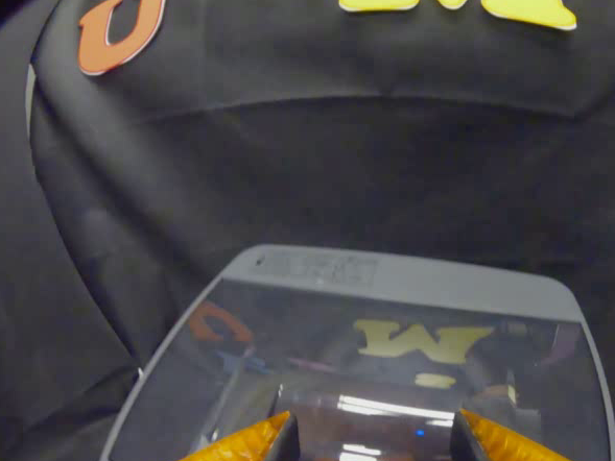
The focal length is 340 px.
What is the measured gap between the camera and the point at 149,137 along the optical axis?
37.5 centimetres

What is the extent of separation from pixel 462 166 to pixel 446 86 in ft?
0.301

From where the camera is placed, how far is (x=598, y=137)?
22.5 centimetres

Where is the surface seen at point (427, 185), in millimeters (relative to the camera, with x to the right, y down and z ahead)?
(114, -54, 311)

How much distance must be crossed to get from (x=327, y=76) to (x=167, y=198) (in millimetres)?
260

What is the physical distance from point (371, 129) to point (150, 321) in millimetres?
551

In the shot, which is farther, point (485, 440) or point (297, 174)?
point (297, 174)

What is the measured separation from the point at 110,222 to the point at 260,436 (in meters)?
0.484

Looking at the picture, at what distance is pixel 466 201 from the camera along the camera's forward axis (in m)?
0.306

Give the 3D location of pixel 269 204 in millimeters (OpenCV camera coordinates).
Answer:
(-43, -33, 376)

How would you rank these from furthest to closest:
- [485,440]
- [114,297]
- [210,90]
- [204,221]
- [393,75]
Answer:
1. [114,297]
2. [204,221]
3. [210,90]
4. [393,75]
5. [485,440]

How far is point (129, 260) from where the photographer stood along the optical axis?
1.656ft

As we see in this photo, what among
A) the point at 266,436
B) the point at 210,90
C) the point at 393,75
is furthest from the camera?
the point at 210,90

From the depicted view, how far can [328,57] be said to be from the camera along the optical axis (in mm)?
278

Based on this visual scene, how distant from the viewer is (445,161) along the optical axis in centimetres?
29.5

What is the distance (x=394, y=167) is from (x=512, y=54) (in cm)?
17.7

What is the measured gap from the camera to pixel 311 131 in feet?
1.051

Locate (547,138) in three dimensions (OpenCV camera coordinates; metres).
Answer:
(0.215, -0.114, 0.248)

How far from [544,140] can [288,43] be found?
0.873 feet

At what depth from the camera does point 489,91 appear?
24.9 cm

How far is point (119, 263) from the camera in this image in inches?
20.35

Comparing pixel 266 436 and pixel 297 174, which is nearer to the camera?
pixel 266 436

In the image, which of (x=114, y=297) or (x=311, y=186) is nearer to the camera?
(x=311, y=186)
